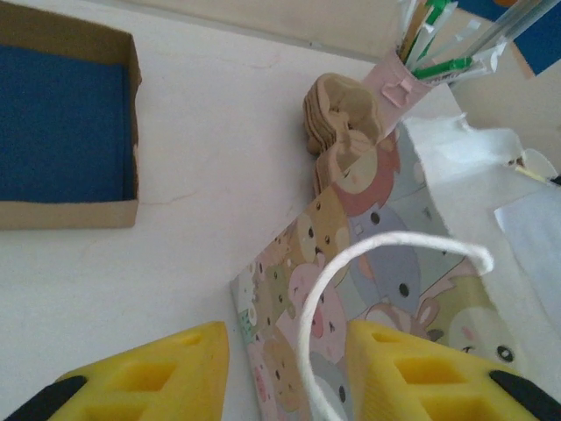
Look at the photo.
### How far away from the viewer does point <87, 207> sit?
approximately 280 mm

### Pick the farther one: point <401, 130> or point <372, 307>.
point <372, 307>

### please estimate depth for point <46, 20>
approximately 345 mm

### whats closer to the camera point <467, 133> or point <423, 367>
point <423, 367>

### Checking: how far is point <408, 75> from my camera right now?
approximately 488 mm

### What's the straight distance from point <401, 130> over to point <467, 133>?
approximately 64 mm

